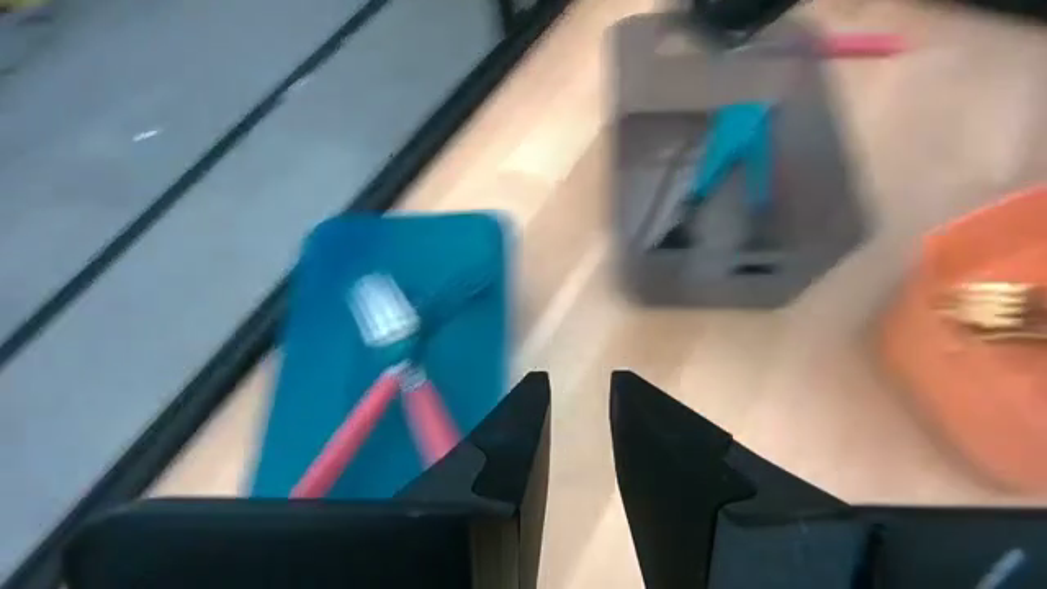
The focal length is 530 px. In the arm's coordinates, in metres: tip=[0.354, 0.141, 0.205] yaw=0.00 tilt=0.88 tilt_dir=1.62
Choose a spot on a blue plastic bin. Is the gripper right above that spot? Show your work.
Blue plastic bin: at (409, 334)
Going straight down, the gripper lands at: (572, 527)
Error right in the picture ≈ -0.102 m
Error up in the picture ≈ 0.117 m
Picture right, in the arm's axes = (cos(yaw), sin(yaw)) = (cos(0.00), sin(0.00)) = (1.000, 0.000)
Picture up, in the arm's axes = (-sin(yaw), cos(yaw)) = (0.000, 1.000)
Move = error right · picture right + error up · picture up = -0.102 · (1.000, 0.000) + 0.117 · (0.000, 1.000) = (-0.102, 0.117) m
New position = tip + move = (0.354, 0.141) + (-0.102, 0.117) = (0.252, 0.258) m
Distance to move = √((-0.102)² + 0.117²) = 0.155 m
Lined up (within 0.02 m)? 0.155 ≥ 0.02, so no
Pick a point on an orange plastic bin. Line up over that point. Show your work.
Orange plastic bin: at (966, 393)
Going straight down, the gripper lands at: (572, 527)
Error right in the picture ≈ 0.197 m
Error up in the picture ≈ 0.053 m
Picture right, in the arm's axes = (cos(yaw), sin(yaw)) = (cos(0.00), sin(0.00)) = (1.000, 0.000)
Picture up, in the arm's axes = (-sin(yaw), cos(yaw)) = (0.000, 1.000)
Move = error right · picture right + error up · picture up = 0.197 · (1.000, 0.000) + 0.053 · (0.000, 1.000) = (0.197, 0.053) m
New position = tip + move = (0.354, 0.141) + (0.197, 0.053) = (0.551, 0.194) m
Distance to move = √(0.197² + 0.053²) = 0.204 m
Lined up to begin with (within 0.02 m)? 0.204 ≥ 0.02, so no
